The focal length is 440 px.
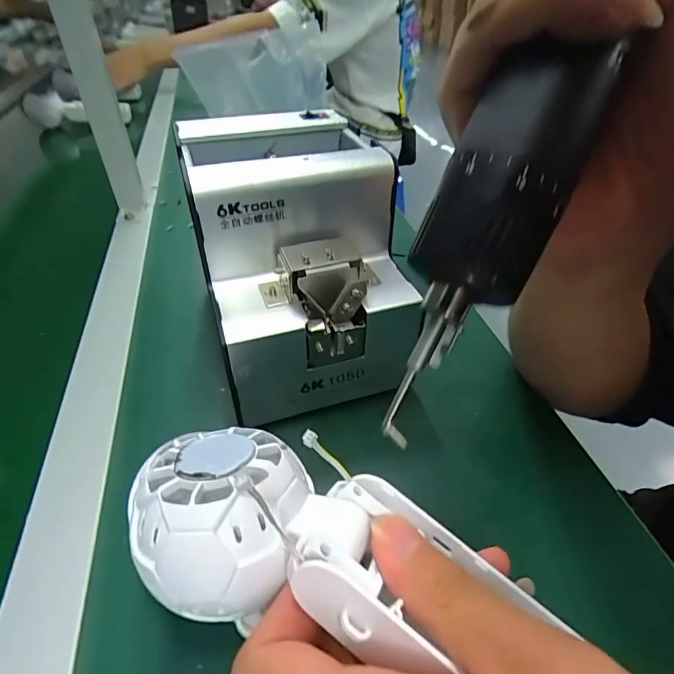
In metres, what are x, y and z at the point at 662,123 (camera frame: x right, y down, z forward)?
(0.094, -0.061, 0.126)

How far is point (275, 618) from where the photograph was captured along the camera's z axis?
13.0cm

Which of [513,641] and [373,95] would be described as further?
[373,95]

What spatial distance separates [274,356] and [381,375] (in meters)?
0.081

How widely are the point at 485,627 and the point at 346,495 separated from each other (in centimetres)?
5.7

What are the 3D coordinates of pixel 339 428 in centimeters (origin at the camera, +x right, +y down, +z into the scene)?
(0.2, 6.2, 30.2)

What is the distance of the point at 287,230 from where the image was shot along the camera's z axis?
0.269m

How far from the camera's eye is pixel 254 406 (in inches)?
10.79

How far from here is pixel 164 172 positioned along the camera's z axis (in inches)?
20.15

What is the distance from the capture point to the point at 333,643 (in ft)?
0.419

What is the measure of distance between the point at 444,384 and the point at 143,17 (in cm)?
193.9

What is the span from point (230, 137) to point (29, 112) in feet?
2.320

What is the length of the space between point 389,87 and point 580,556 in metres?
1.275

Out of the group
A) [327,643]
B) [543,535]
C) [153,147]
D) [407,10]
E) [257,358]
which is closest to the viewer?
[327,643]

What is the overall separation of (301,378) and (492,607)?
179mm

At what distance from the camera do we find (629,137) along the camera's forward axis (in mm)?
129

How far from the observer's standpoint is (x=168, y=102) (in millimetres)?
980

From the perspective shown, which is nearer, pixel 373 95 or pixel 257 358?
pixel 257 358

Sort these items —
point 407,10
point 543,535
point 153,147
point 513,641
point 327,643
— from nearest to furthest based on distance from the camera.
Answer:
point 513,641
point 327,643
point 543,535
point 153,147
point 407,10

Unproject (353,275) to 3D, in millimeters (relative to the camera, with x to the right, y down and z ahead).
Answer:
(10, -36, 260)

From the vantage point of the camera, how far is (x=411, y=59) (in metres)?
1.306

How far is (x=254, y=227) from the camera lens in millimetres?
259
